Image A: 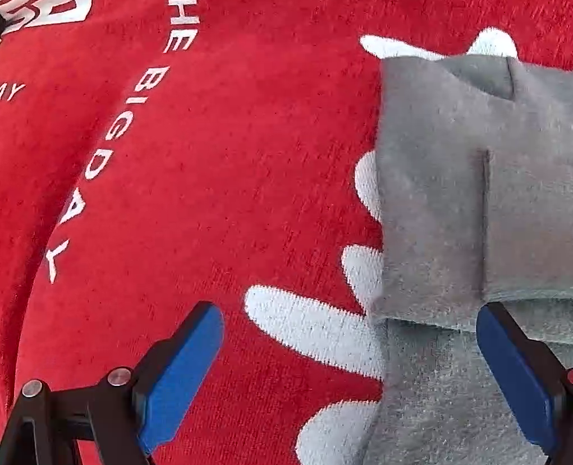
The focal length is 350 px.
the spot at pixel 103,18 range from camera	27 cm.
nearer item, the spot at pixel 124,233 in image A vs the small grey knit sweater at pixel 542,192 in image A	The small grey knit sweater at pixel 542,192 in image A.
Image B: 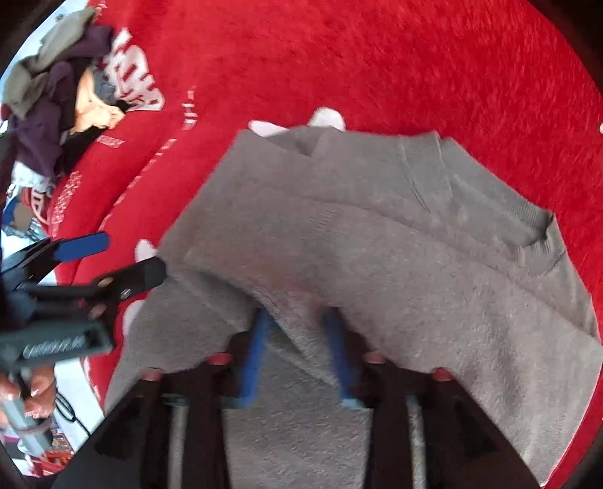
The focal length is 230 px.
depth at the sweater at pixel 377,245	14 cm.
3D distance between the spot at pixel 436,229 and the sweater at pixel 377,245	6 cm.
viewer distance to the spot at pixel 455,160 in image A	14 cm.
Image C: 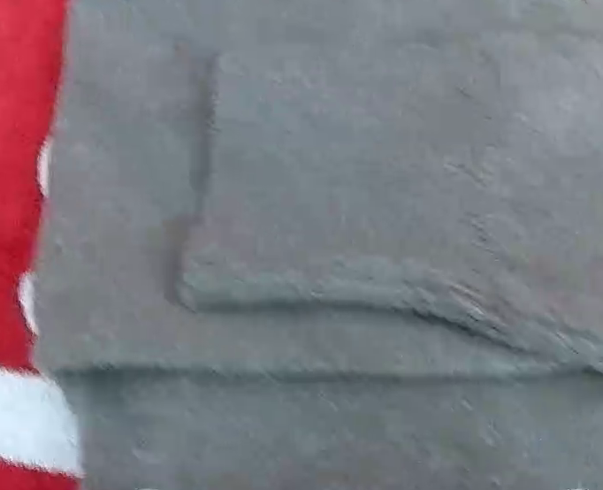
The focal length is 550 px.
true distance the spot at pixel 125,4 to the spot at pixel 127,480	16 cm.
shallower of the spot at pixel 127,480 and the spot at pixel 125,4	The spot at pixel 127,480.
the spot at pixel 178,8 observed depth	18 cm.
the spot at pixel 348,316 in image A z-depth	14 cm.
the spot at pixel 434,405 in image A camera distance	11 cm.
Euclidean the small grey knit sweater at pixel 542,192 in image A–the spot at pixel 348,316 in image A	11 cm.
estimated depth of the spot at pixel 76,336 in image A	17 cm.
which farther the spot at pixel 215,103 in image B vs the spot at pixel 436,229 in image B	The spot at pixel 215,103 in image B.
